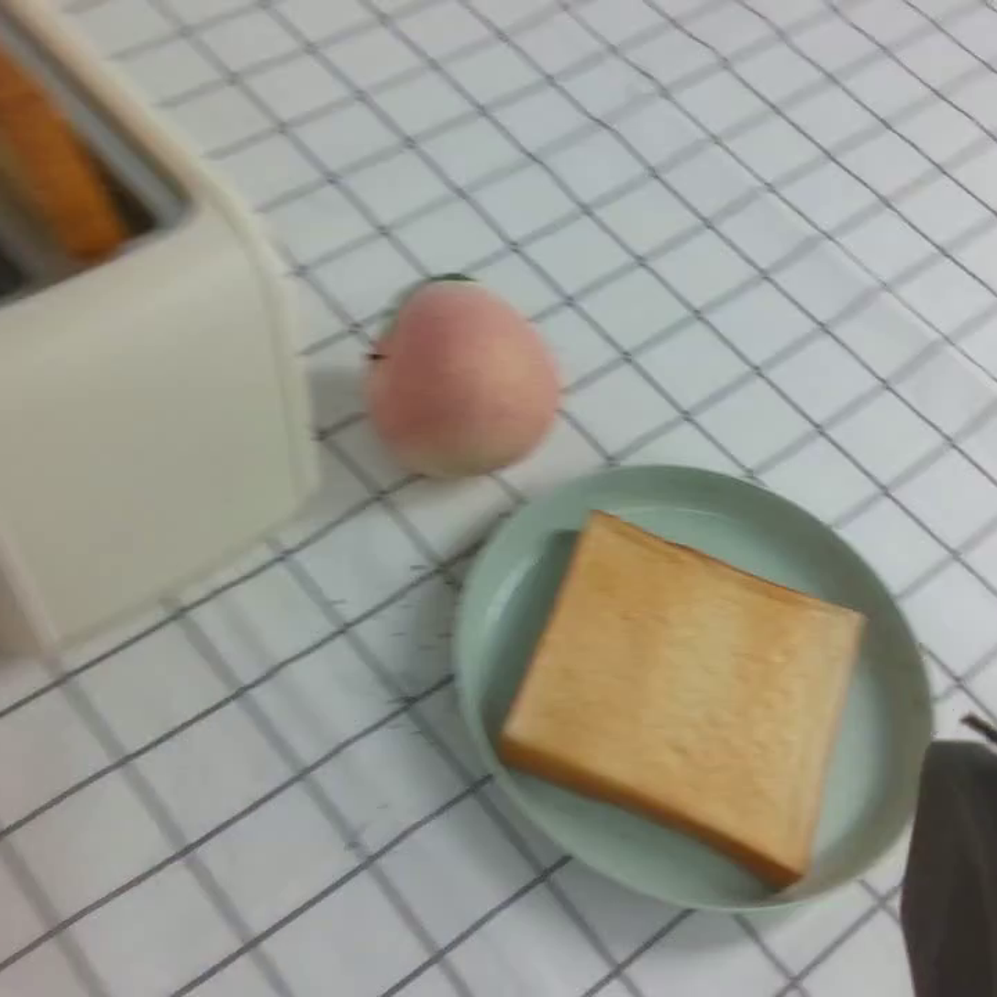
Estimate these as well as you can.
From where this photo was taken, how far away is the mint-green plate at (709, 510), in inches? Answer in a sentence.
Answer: From the viewpoint of this photo, the mint-green plate at (709, 510) is 20.6 inches away.
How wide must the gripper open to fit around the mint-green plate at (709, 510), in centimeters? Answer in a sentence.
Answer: The span of the mint-green plate at (709, 510) from edge to edge is 18.7 centimeters.
